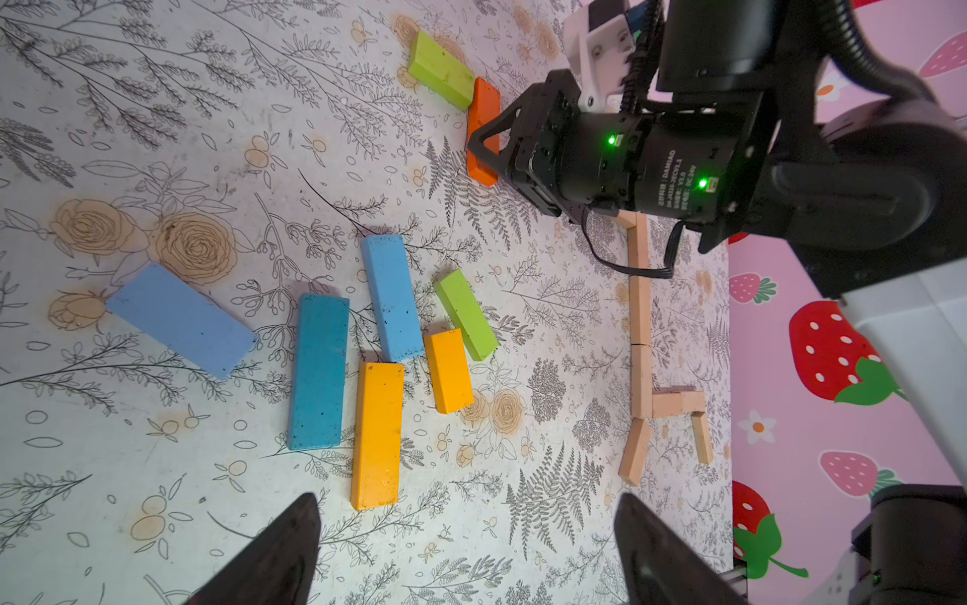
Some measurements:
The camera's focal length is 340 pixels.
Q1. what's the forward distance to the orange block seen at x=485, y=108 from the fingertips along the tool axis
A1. About 296 millimetres, forward only.

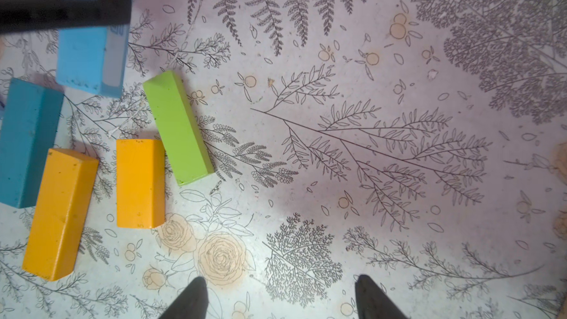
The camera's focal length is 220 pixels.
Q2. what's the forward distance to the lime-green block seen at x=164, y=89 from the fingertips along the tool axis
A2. About 98 millimetres, forward only.

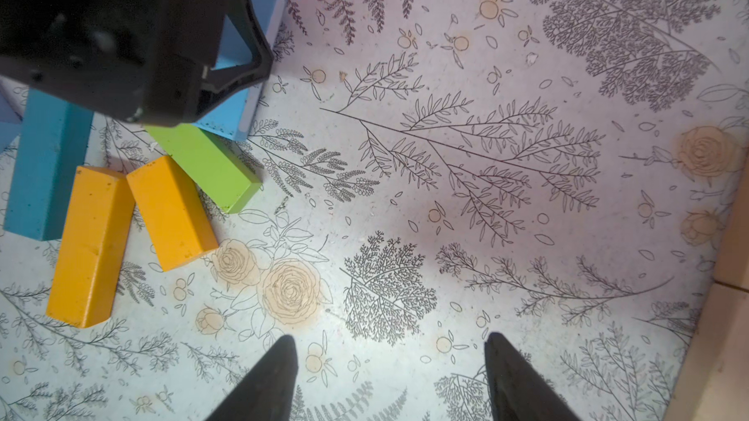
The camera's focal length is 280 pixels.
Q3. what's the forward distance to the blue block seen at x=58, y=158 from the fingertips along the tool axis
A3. About 101 millimetres, forward only.

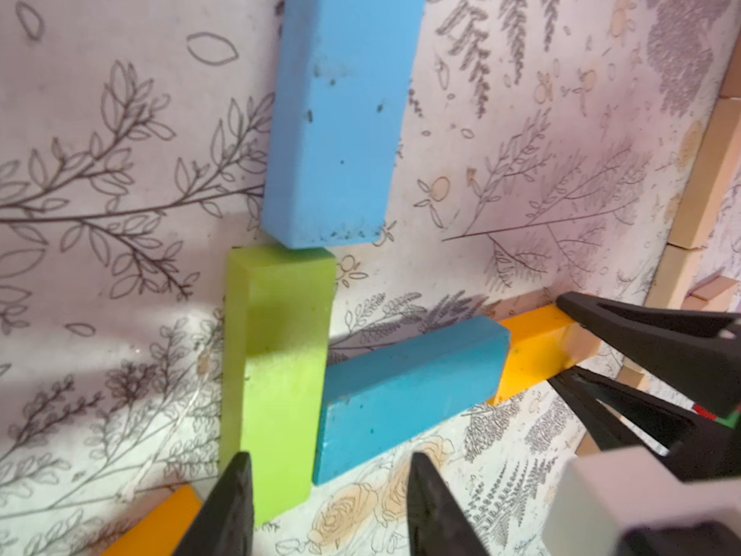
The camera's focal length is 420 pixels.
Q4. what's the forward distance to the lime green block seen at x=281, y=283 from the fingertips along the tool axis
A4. About 19 millimetres, forward only.

